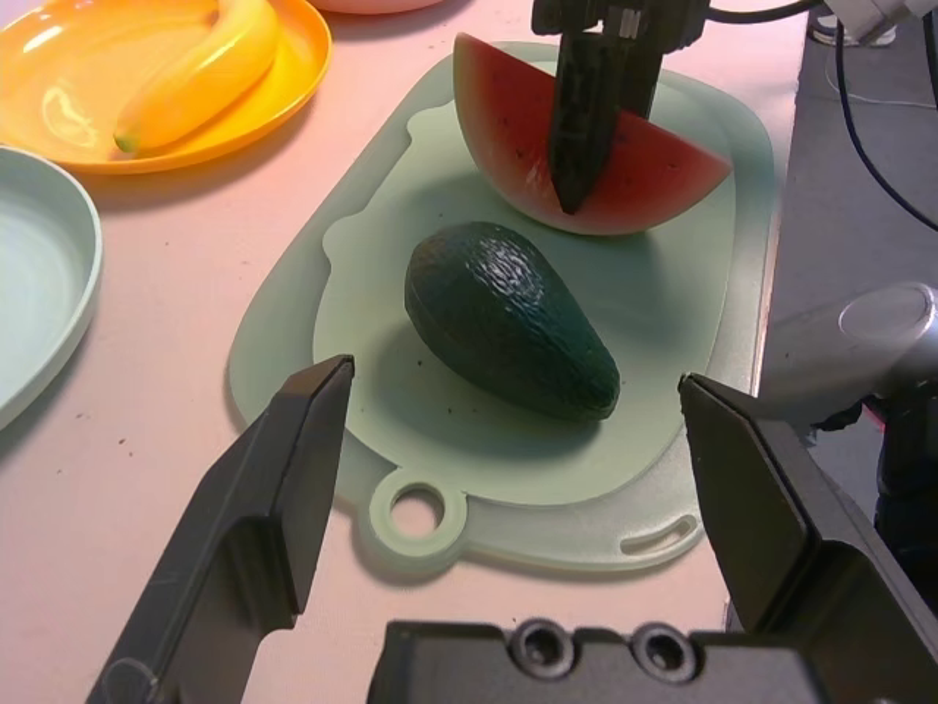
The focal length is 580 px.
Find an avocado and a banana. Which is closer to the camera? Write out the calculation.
Avocado: at (490, 307), depth: about 17.8 cm
Banana: at (200, 81), depth: about 29.5 cm
Depths: 17.8 < 29.5
Answer: avocado
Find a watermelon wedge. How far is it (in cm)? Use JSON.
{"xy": [655, 175], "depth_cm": 22.9}
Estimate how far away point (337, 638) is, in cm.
17.1
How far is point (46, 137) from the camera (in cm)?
30.0
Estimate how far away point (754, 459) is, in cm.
9.3
